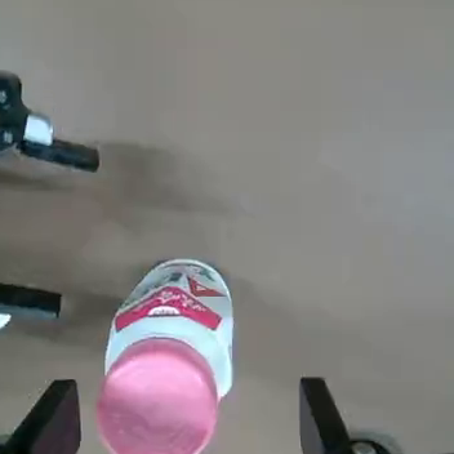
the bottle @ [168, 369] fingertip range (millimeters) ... 13
